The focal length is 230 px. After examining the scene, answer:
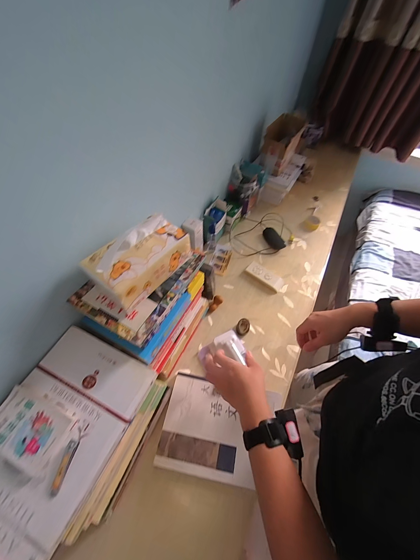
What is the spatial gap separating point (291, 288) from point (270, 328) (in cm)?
16.8

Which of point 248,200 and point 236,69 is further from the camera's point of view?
point 236,69

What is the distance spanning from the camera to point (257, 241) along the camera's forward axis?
2.788 feet

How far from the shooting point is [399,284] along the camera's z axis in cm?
102.3

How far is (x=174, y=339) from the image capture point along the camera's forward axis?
515 mm

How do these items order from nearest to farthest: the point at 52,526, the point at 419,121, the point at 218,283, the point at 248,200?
1. the point at 52,526
2. the point at 218,283
3. the point at 248,200
4. the point at 419,121

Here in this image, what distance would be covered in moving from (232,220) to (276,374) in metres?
0.525

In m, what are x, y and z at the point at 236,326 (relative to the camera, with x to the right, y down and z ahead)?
(0.077, 0.131, 0.644)

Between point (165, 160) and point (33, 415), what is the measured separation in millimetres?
1297

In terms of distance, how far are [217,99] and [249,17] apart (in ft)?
2.044

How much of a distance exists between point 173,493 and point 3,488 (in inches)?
11.80

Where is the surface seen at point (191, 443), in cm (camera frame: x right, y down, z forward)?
(-3.8, 34.8, 49.5)

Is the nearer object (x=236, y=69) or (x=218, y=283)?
(x=218, y=283)

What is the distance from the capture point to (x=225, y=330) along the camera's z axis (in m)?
0.660

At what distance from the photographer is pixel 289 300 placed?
2.336ft

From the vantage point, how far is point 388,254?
1.123 metres

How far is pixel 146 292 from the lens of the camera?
0.379m

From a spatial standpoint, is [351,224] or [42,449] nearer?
[42,449]

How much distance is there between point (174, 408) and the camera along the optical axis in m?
0.529

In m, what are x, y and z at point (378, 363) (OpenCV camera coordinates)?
(0.319, 0.155, 0.415)

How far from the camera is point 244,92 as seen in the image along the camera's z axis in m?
1.238

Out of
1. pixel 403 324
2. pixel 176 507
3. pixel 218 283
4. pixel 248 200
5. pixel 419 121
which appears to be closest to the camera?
pixel 403 324

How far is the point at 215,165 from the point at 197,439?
1249 millimetres
